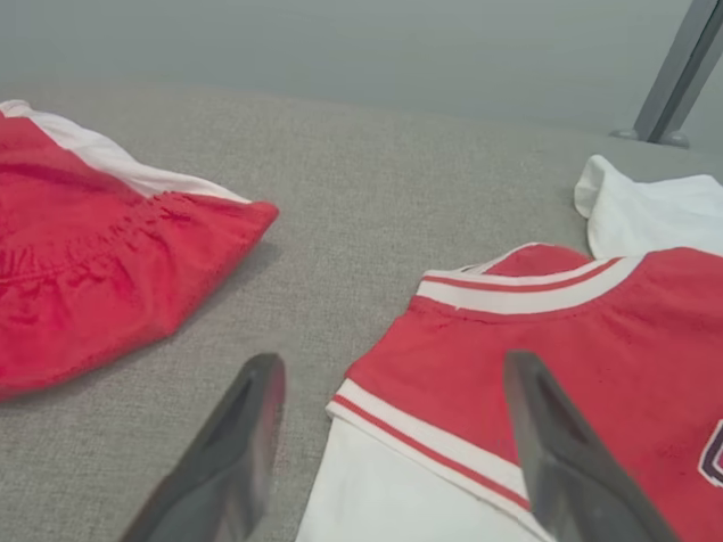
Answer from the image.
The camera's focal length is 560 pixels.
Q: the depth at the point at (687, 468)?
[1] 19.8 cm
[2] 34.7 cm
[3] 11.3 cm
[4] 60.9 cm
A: 1
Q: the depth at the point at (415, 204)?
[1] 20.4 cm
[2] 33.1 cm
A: 2
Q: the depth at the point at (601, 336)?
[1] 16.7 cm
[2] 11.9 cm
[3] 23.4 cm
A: 3
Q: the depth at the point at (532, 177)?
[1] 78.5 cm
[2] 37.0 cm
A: 2
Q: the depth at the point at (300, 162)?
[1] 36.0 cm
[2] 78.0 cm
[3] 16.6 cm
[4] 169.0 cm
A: 1
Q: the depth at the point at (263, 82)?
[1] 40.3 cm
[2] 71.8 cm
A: 2
